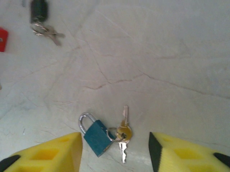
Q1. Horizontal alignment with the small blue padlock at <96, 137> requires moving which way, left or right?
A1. left

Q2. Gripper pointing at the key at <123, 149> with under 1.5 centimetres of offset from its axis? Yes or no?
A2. no

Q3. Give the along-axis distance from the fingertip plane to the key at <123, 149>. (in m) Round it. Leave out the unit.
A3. 0.02

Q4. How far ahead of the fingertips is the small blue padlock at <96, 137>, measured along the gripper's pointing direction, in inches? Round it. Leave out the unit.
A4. 1

